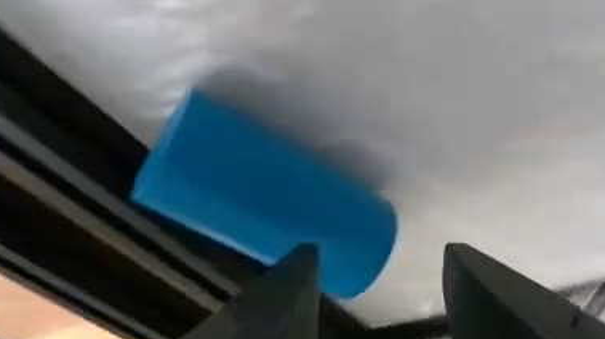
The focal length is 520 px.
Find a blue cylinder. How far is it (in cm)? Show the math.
Location: (229, 179)
Opposite edges: (243, 253), (297, 146)
Apparent size = sqrt((297 - 243)**2 + (253 - 146)**2) = 120 px
Real size ~ 2.9 cm
Depth = focal length * real size / apparent size = 520 * 2.9 / 120 = 12.6 cm
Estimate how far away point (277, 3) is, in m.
0.109
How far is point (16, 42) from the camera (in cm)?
12.3
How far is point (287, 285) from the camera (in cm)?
8.3
